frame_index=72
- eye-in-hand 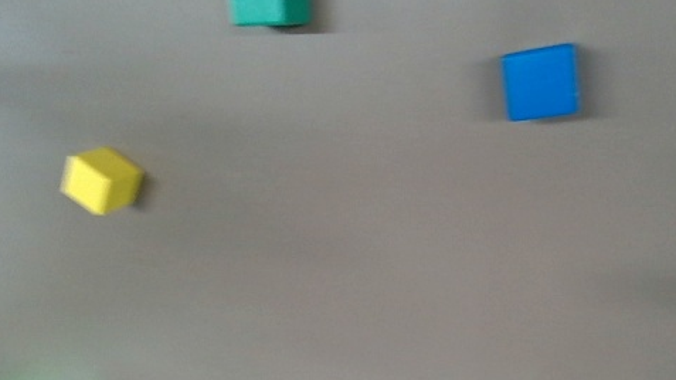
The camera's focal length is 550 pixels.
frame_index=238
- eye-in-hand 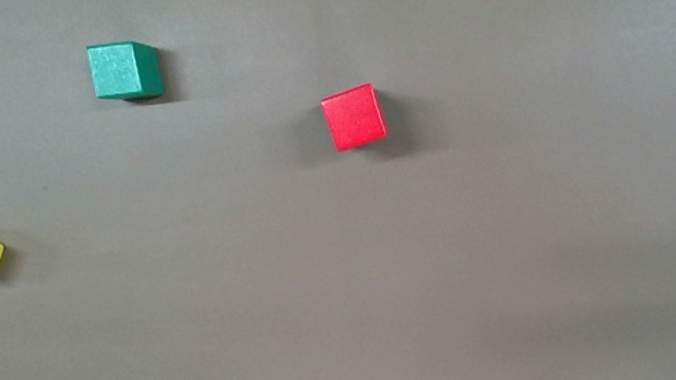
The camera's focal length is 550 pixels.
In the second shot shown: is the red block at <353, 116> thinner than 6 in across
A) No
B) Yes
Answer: B)
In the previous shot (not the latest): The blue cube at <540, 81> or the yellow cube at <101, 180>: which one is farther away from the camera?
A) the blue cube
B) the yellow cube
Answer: B)
